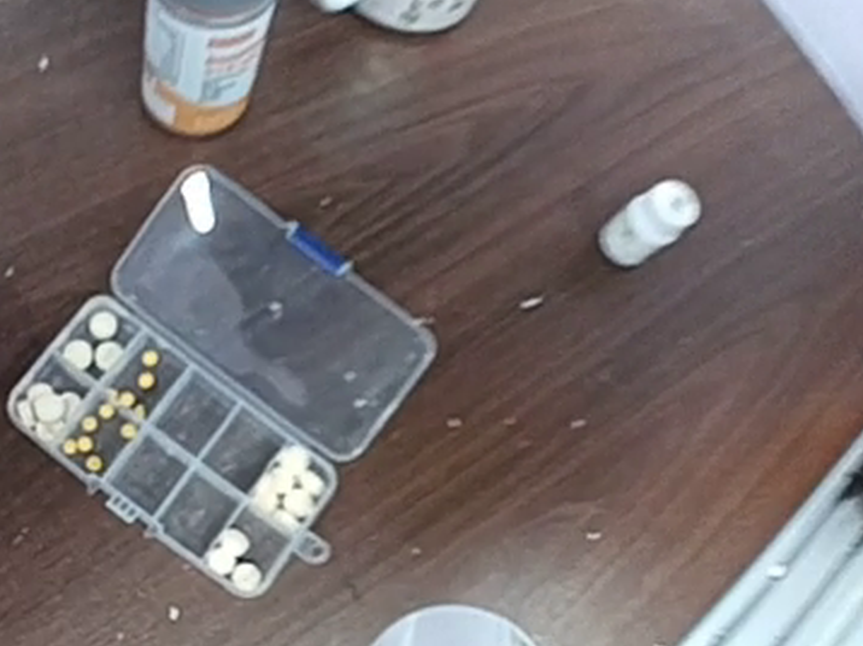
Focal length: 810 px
Counting pixel columns from the left edge, does the pill box at pixel (263, 345) come before the middle column?
Answer:
Yes.
Taking x to grow rightward, would the offset dx = x_object - x_centre for the pill box at pixel (263, 345) be negative or positive?
Answer:
Negative.
